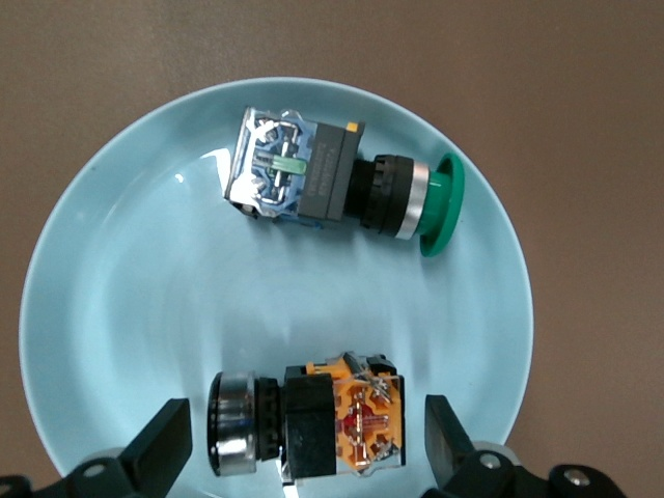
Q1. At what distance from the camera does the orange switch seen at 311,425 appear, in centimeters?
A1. 13.5

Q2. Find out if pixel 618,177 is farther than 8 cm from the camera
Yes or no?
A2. Yes

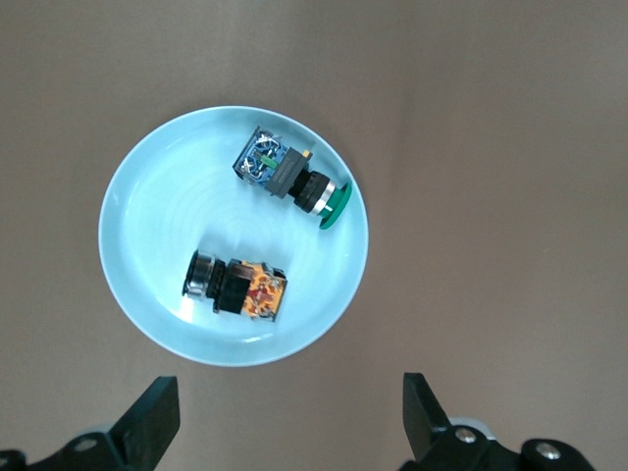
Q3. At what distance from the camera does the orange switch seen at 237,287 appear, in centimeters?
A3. 25.8

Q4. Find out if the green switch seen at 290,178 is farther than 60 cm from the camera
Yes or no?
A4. No

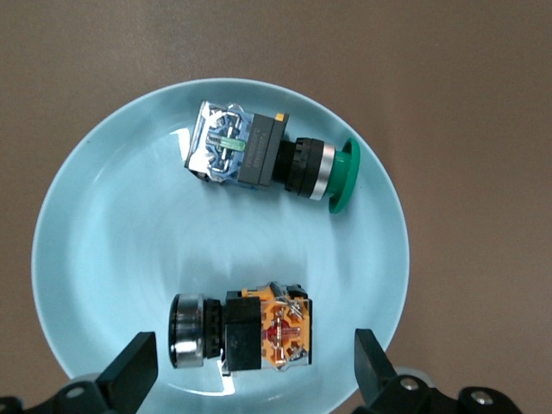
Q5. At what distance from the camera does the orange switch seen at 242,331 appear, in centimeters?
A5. 15.5

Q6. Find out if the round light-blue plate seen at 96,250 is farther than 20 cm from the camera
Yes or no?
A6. No

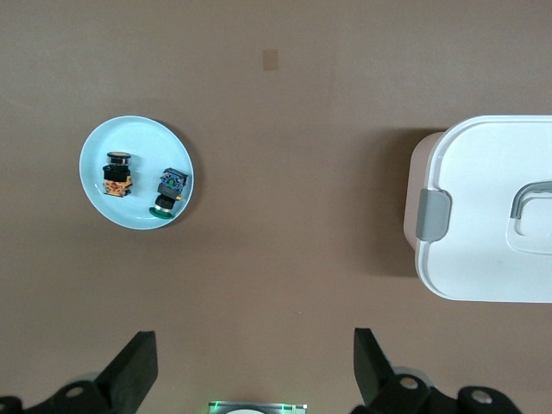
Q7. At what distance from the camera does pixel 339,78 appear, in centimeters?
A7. 50.9

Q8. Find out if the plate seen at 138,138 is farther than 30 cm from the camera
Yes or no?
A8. Yes

